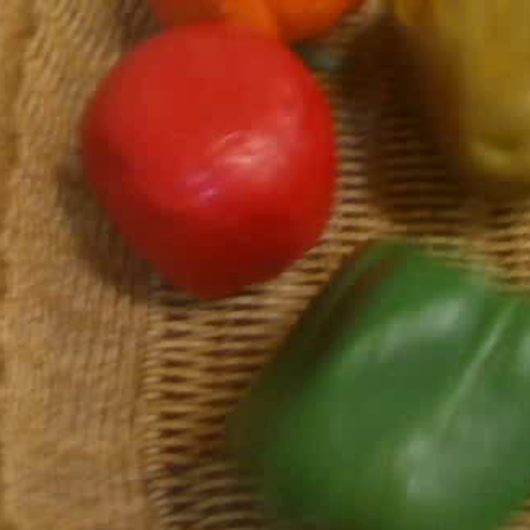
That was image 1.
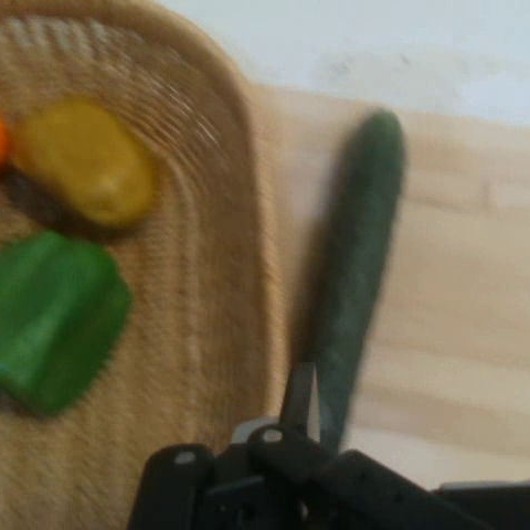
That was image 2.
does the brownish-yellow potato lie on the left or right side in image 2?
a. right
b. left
b. left
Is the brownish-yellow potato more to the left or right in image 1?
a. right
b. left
a. right
